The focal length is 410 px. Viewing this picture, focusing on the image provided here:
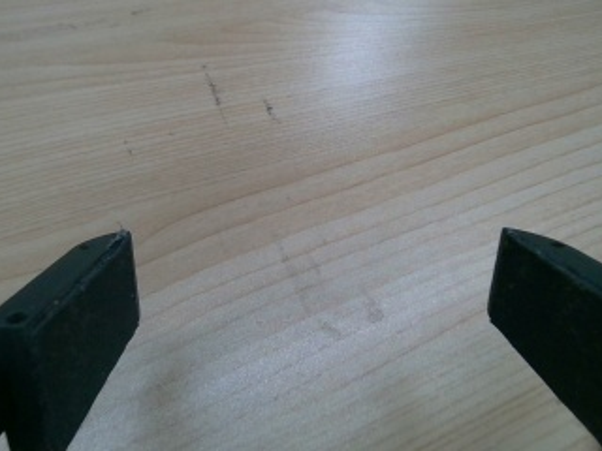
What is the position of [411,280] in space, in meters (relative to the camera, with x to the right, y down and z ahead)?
(0.038, 0.019, 0.146)

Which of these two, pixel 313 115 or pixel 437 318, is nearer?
pixel 437 318

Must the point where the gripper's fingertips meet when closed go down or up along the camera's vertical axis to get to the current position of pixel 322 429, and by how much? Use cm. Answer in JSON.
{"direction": "down", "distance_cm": 5.1}

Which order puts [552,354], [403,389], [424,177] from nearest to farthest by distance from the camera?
[552,354], [403,389], [424,177]

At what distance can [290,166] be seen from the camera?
16.7cm

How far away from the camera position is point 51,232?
13.9 cm

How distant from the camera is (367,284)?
143 millimetres

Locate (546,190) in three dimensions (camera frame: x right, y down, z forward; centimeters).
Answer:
(10.1, -1.4, 17.6)

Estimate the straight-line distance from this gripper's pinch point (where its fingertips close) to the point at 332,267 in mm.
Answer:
33

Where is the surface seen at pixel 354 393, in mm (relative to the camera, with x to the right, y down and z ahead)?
(16, 50, 123)

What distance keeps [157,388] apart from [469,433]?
0.092 m

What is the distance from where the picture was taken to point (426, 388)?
127mm

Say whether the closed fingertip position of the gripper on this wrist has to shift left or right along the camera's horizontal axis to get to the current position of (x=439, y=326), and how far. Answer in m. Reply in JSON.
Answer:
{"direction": "right", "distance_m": 0.044}

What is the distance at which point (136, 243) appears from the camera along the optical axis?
0.141 meters

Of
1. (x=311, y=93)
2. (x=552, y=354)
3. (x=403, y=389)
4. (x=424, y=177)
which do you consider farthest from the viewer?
(x=311, y=93)

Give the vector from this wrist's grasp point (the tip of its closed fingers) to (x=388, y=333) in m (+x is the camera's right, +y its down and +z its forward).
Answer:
(0.027, 0.027, 0.021)

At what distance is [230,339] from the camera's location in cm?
12.7

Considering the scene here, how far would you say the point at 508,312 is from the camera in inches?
3.64

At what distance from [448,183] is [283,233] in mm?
73

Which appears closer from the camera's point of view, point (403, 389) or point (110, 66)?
point (403, 389)

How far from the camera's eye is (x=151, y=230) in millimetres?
144

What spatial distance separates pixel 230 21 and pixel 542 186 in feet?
0.564

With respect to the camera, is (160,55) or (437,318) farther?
(160,55)

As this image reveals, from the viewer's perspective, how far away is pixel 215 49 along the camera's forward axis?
20.2cm

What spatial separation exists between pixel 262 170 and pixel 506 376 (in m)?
0.111

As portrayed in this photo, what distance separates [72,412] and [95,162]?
11.5 cm

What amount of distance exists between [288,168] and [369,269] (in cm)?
5.3
